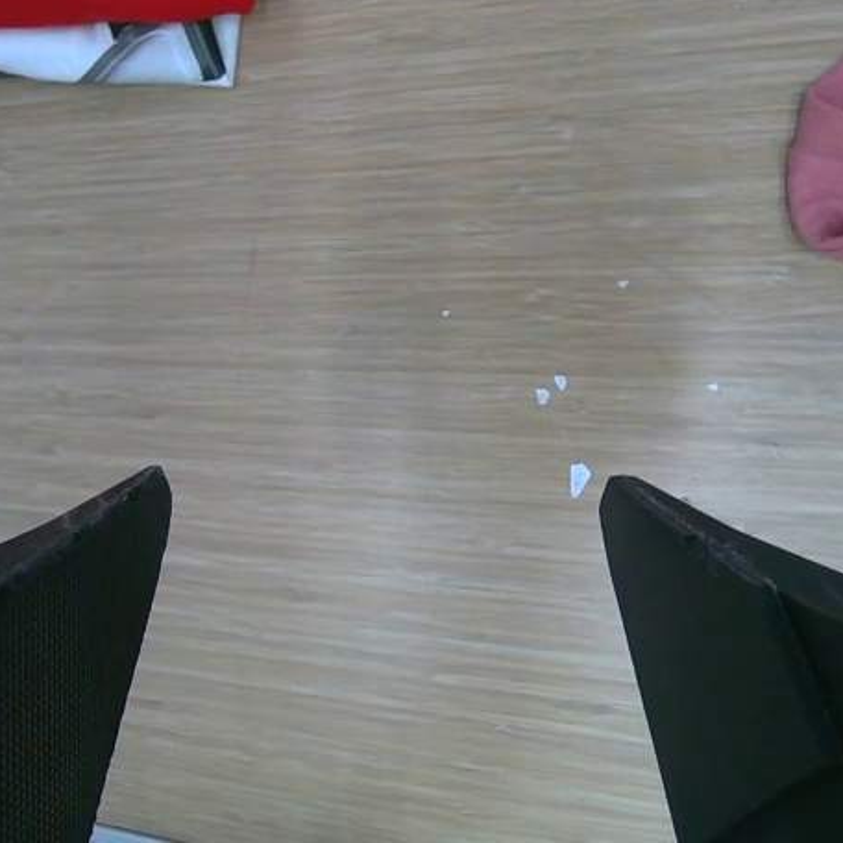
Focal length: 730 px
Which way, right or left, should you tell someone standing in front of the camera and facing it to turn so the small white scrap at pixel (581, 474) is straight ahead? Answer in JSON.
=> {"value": "left"}
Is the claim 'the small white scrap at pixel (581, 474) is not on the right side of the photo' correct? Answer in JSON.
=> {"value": "no"}
